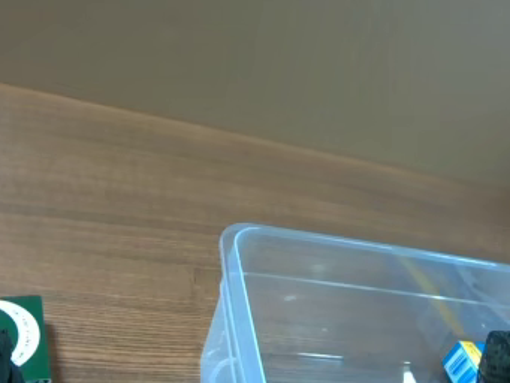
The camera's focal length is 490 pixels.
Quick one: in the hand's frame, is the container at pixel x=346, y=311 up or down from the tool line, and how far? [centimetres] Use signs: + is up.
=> -15.1
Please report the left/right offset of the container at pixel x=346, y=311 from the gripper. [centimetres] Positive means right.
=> +6.6
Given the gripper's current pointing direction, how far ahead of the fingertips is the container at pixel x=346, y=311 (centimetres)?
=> 18.7
